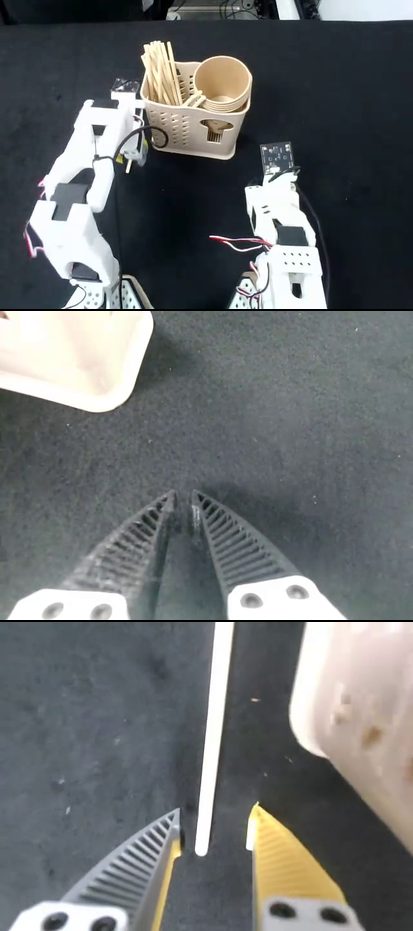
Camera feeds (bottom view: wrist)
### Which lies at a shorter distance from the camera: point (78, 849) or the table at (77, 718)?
The table at (77, 718)

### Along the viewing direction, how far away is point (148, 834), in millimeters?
111 mm

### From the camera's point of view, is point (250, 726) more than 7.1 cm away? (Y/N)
Y

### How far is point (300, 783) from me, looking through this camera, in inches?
4.9 in

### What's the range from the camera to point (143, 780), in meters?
0.125 m

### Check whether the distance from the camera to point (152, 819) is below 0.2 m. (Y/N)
Y

